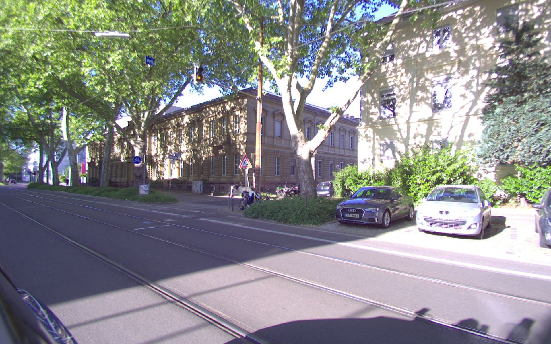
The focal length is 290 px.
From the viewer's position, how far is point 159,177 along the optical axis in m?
43.0

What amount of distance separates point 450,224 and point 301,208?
484cm

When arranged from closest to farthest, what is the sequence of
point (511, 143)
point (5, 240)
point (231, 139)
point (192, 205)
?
point (5, 240) → point (511, 143) → point (192, 205) → point (231, 139)

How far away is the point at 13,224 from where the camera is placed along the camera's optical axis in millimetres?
9608

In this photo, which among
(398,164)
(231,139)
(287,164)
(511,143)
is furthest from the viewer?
(287,164)

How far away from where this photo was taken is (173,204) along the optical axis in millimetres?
20132

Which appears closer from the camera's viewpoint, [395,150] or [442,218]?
[442,218]

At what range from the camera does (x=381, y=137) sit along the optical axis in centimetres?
2094

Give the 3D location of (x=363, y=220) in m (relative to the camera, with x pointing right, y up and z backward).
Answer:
(3.02, -1.59, -9.39)

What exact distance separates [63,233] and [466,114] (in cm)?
2075

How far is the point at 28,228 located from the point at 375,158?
780 inches

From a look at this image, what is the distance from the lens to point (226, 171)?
1274 inches

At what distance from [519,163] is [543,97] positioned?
3055 mm

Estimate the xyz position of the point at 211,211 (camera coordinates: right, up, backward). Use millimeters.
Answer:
(-3067, -2046, -14788)

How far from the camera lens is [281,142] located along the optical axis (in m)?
33.5

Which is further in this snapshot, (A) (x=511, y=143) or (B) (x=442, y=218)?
(A) (x=511, y=143)

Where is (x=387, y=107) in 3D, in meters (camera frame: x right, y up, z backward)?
(9.85, 5.22, -24.26)

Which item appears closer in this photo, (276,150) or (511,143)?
(511,143)

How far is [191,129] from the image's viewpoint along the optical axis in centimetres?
3810

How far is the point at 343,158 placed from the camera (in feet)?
140

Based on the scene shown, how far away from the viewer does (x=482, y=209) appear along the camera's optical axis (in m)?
8.00

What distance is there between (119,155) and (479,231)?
188ft

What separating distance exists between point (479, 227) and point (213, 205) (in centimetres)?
1459
